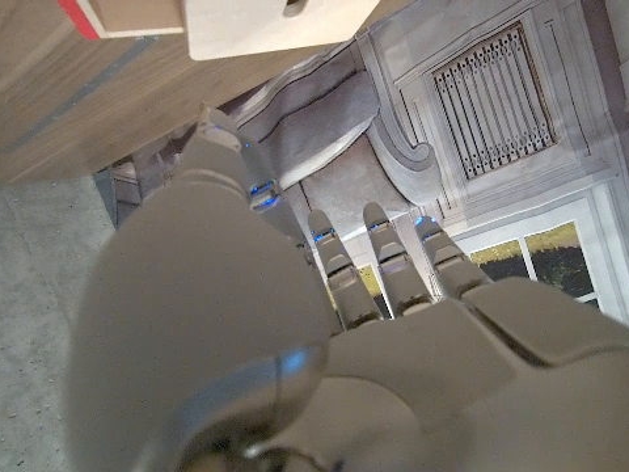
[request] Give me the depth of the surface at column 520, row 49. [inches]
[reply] approx. 17.5 in
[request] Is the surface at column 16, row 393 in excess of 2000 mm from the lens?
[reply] no
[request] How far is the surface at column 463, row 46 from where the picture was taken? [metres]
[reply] approx. 0.474 m
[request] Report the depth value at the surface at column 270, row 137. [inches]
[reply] approx. 25.7 in
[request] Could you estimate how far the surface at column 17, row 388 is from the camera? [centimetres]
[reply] approx. 67.7 cm
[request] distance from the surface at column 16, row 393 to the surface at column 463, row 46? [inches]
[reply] approx. 43.8 in
